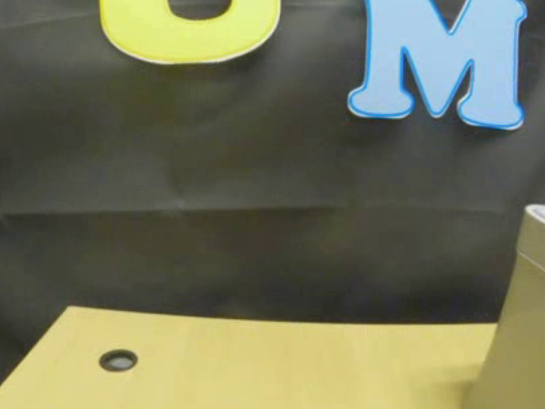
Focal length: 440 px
So how far is the surface at 411,256 from the surface at 304,77?
Answer: The straight-line distance between the surface at 411,256 and the surface at 304,77 is 18.6 inches.
So how far is the surface at 138,246 from the surface at 480,36?
Answer: The straight-line distance between the surface at 138,246 and the surface at 480,36 is 36.3 inches.
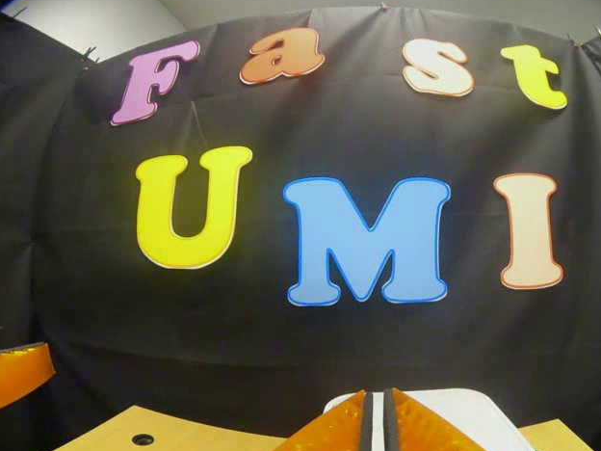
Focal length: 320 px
So how far is the surface at 253,148 from the surface at 394,39?
Answer: The straight-line distance between the surface at 253,148 and the surface at 394,39 is 19.5 inches.
So how far is the surface at 317,203 from the surface at 541,338?
Answer: The straight-line distance between the surface at 317,203 and the surface at 541,338 is 25.3 inches.
